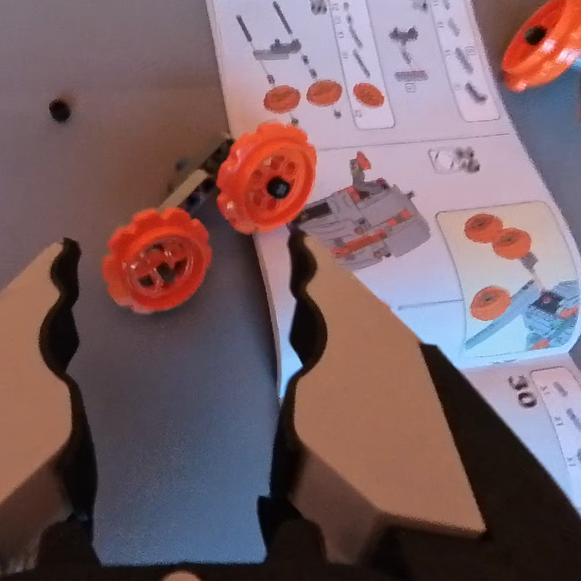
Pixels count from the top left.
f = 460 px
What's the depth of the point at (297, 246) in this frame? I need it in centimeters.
12.8 centimeters.
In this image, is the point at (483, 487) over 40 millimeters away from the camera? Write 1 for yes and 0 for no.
1
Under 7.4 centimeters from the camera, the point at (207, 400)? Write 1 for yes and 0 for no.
0
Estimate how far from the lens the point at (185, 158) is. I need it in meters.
0.181 meters.
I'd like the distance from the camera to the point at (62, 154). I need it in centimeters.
16.6 centimeters.
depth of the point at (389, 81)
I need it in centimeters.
21.8 centimeters.
